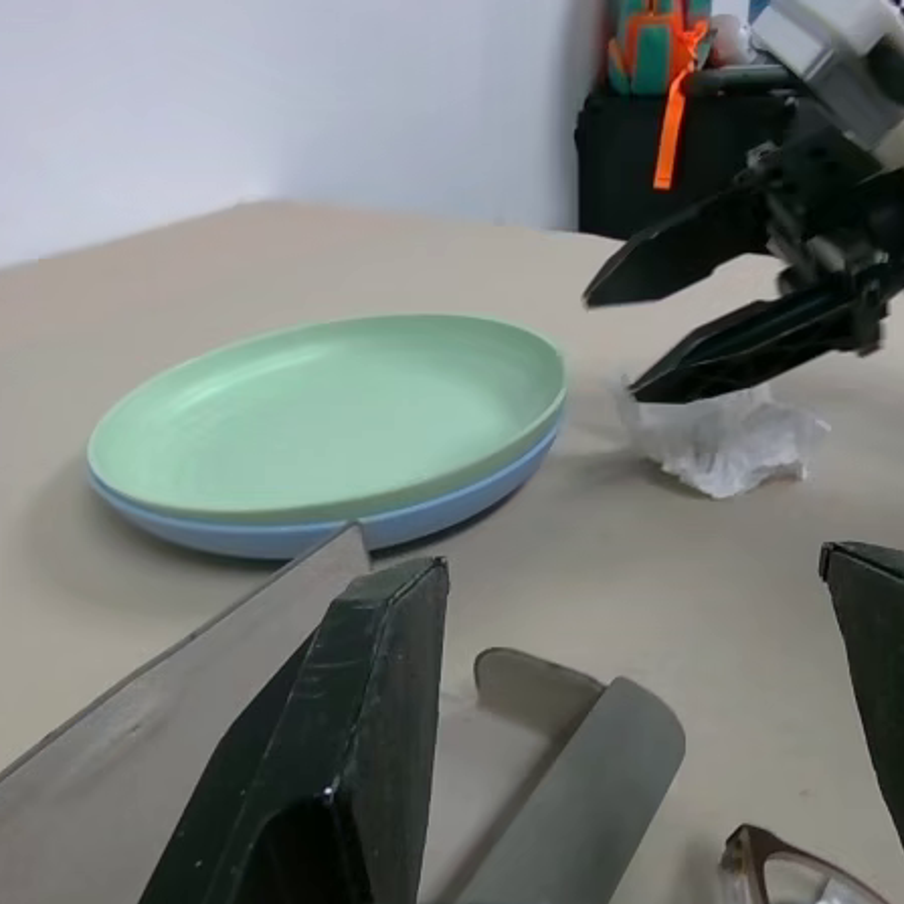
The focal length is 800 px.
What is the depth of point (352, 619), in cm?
7.6
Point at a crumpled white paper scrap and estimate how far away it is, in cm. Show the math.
Position in the image: (729, 437)
Opposite edges: (634, 449), (824, 436)
Apparent size = √((824 − 634)² + (449 − 436)²) = 190 px
True size ≈ 8.0 cm
Depth = focal length × true size / apparent size = 800 × 8.0 / 190 = 33.7 cm
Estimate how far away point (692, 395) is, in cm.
26.8
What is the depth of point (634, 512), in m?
0.300
